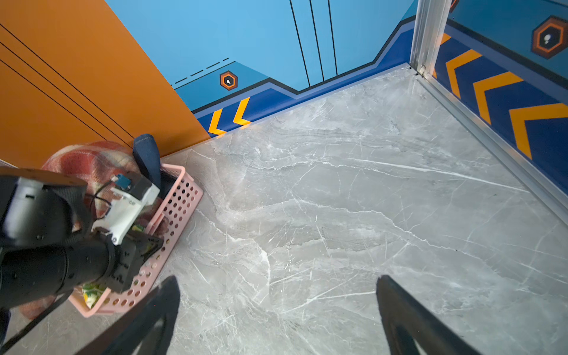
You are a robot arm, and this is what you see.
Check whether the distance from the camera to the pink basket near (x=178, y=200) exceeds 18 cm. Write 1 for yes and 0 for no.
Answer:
1
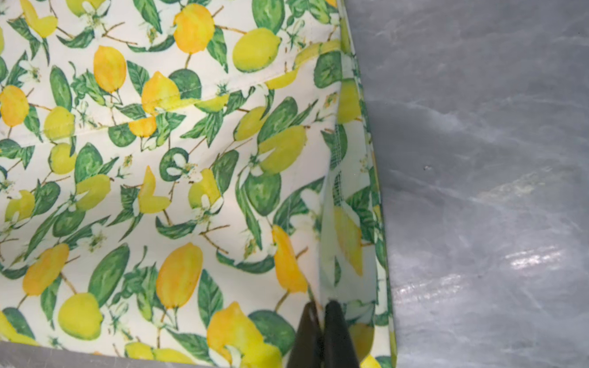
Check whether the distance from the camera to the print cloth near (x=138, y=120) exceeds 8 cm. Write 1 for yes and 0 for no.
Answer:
1
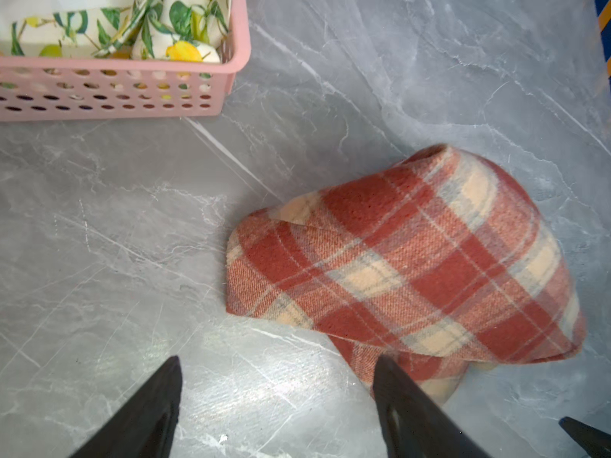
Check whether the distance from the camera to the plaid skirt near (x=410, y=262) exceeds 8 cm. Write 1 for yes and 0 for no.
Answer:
1
